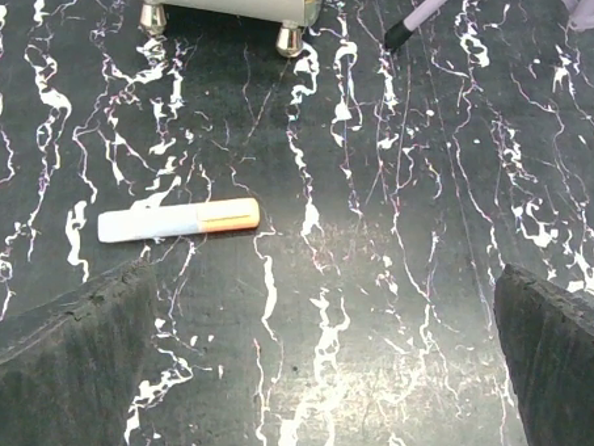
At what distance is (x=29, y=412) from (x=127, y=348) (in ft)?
0.137

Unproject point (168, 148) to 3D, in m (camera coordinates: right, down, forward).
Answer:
(-0.104, -0.061, 0.471)

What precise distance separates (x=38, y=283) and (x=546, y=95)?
1.520ft

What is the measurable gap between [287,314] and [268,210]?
86mm

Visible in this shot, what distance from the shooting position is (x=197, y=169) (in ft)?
1.521

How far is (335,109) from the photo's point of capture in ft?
1.634

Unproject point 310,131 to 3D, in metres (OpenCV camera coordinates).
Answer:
(0.012, -0.078, 0.486)

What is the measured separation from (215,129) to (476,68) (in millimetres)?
255

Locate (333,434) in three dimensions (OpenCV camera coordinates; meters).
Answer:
(0.025, 0.141, 0.380)

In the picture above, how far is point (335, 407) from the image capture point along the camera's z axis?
1.272ft

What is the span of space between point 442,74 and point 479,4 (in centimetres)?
11.1

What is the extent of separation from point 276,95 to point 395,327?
227 millimetres

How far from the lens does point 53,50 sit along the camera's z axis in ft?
1.668

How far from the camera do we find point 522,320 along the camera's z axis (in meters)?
0.126

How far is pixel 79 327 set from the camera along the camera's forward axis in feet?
0.354

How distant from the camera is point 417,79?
1.705ft

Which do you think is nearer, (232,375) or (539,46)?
(232,375)

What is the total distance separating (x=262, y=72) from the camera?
1.678 ft

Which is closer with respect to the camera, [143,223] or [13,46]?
[143,223]

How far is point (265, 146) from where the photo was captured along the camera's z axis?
18.77 inches

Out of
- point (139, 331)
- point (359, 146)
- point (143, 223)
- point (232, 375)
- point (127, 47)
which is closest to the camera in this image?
point (139, 331)

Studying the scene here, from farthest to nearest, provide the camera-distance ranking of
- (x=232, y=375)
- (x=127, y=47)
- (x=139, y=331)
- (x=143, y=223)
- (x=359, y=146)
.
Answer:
1. (x=127, y=47)
2. (x=359, y=146)
3. (x=143, y=223)
4. (x=232, y=375)
5. (x=139, y=331)

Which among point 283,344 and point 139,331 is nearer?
point 139,331
